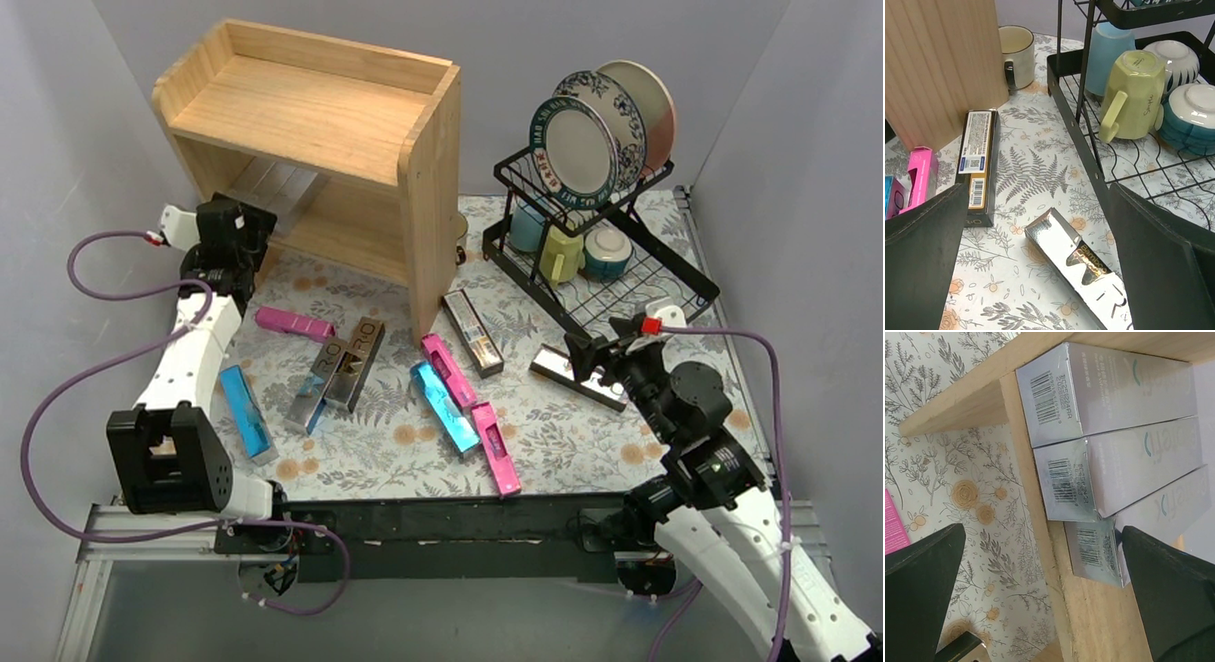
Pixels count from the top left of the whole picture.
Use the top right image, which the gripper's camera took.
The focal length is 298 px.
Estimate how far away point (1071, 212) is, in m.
0.408
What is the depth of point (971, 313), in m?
0.336
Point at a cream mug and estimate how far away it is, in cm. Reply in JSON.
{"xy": [1016, 54], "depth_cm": 49.5}
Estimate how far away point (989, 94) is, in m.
0.502
